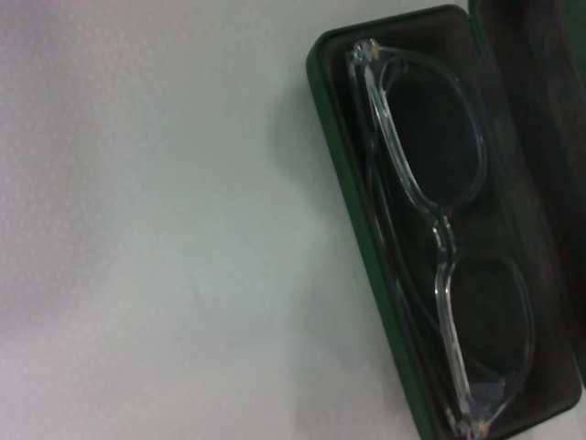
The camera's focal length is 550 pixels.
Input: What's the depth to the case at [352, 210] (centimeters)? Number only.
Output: 20.8
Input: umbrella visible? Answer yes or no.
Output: No
